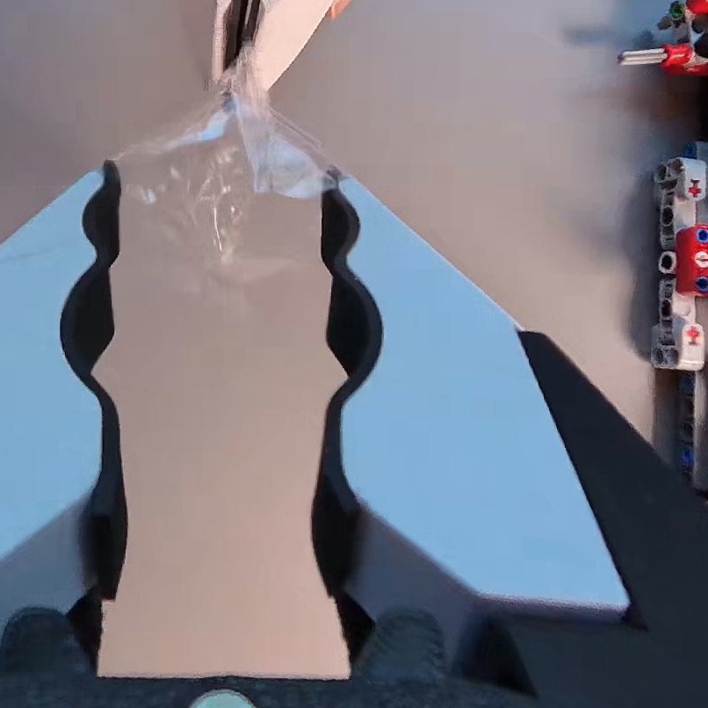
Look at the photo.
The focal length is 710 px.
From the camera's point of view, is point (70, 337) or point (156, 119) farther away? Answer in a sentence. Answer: Point (156, 119) is more distant.
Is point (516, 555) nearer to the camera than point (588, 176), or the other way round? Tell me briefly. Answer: point (516, 555)
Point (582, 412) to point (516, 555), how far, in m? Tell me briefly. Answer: Straight line: 0.023 m.
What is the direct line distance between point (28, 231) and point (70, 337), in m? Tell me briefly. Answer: About 0.027 m, straight-line.
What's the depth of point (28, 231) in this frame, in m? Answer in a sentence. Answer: I'd estimate 0.102 m.
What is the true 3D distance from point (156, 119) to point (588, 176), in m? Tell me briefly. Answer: Roughly 0.154 m in a straight line.
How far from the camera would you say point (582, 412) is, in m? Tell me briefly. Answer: About 0.089 m.
